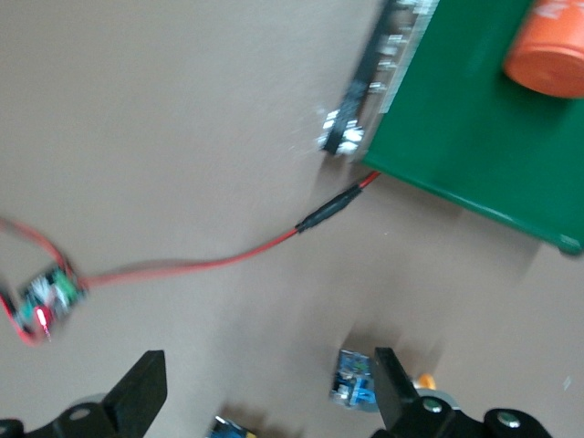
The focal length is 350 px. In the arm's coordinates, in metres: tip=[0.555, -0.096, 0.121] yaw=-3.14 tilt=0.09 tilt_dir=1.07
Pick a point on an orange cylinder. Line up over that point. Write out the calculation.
Orange cylinder: at (544, 61)
Where the gripper would land: (289, 271)
Offset right in the image ≈ 0.140 m
Offset up in the image ≈ 0.139 m
Image right, in the arm's axes = (cos(yaw), sin(yaw)) = (cos(-3.14), sin(-3.14)) = (-1.000, -0.002)
Image up, in the arm's axes = (-sin(yaw), cos(yaw)) = (0.002, -1.000)
Move = offset right × image right + offset up × image up = 0.140 × (-1.000, -0.002) + 0.139 × (0.002, -1.000) = (-0.140, -0.139) m
Target = tip + move = (0.555, -0.096) + (-0.140, -0.139) = (0.415, -0.235) m
Distance to move = √((-0.140)² + (-0.139)²) = 0.197 m
Already lined up (within 0.02 m)? 0.197 ≥ 0.02, so no
